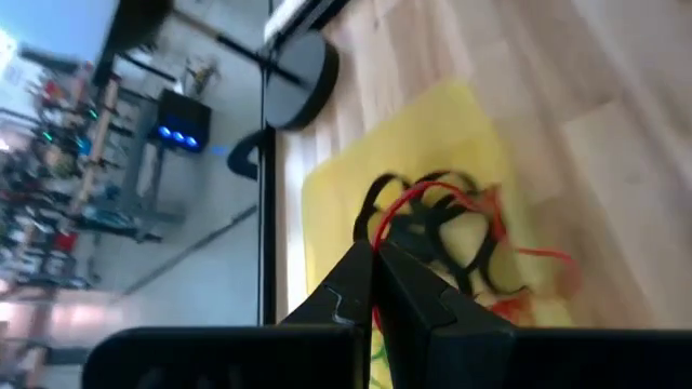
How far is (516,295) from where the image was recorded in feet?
0.786

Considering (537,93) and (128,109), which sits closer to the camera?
(537,93)

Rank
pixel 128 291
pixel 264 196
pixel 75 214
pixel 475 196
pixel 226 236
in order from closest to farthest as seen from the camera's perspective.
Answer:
pixel 475 196
pixel 264 196
pixel 226 236
pixel 75 214
pixel 128 291

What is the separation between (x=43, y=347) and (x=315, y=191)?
350.0 cm

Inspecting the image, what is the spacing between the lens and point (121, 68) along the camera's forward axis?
412.6cm

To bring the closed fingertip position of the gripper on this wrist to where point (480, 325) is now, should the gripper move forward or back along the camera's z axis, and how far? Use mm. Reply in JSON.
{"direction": "back", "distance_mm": 51}

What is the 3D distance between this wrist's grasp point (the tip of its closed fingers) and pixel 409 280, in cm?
3.3

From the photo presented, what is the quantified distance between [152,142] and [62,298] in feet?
7.929

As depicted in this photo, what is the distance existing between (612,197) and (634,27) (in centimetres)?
11.8

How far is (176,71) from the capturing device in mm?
4410

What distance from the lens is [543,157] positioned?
25.2 centimetres

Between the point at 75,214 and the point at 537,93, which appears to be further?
the point at 75,214

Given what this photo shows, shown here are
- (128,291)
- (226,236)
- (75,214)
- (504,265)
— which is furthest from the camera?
(128,291)

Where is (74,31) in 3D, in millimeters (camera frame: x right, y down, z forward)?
(-277, -167, 349)

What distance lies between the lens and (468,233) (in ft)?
0.913

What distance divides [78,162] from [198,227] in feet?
4.738

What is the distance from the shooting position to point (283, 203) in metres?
0.495

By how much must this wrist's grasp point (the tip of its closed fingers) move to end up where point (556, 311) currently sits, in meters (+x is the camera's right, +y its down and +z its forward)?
(0.122, 0.053, 0.111)

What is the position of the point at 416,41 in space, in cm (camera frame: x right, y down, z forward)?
(7.5, -17.1, 38.3)

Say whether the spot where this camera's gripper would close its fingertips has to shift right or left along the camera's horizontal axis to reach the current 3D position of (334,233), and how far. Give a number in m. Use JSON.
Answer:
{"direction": "left", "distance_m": 0.026}

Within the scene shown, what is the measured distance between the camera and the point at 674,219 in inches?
7.54

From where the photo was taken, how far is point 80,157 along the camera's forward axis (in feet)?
10.984

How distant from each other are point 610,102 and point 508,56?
3.69 inches

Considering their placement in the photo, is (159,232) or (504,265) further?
(159,232)

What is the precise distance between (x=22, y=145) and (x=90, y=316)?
209.5 centimetres

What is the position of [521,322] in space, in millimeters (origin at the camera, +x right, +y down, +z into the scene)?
(116, 84, 232)

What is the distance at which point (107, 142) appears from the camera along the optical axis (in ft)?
11.563
